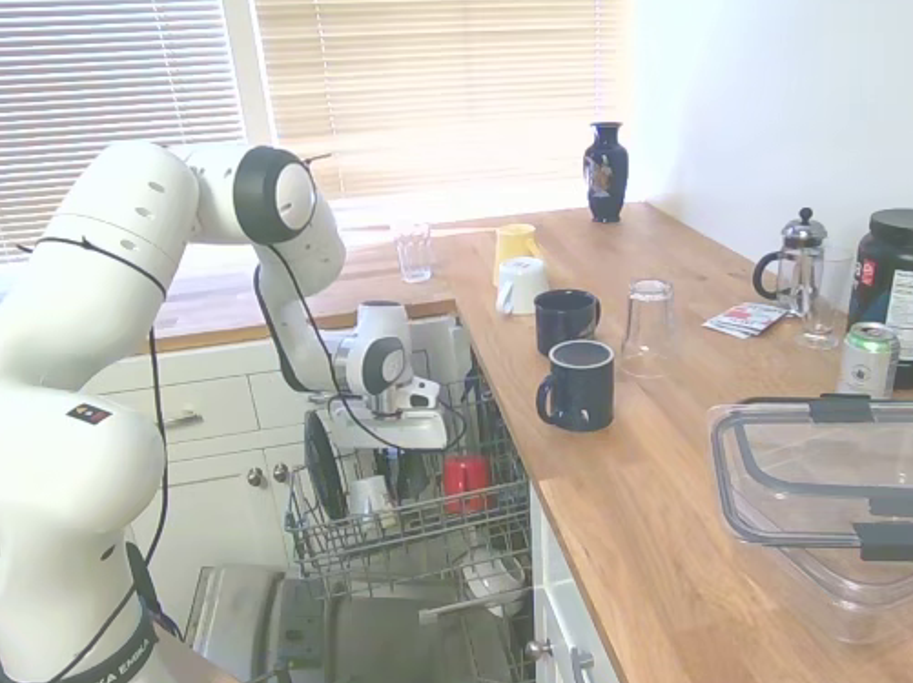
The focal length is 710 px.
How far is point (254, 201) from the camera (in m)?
0.703
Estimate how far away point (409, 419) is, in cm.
119.8
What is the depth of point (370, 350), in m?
1.054
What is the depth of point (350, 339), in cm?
107.0
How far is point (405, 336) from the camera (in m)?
1.162
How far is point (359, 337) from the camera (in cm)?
107.1
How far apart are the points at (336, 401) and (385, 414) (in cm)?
9.6
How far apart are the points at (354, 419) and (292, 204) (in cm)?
56.6
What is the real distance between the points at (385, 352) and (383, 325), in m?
0.060
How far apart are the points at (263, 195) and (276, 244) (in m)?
0.060
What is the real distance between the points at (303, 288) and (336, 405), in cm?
35.0
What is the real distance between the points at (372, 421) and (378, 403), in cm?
5.7
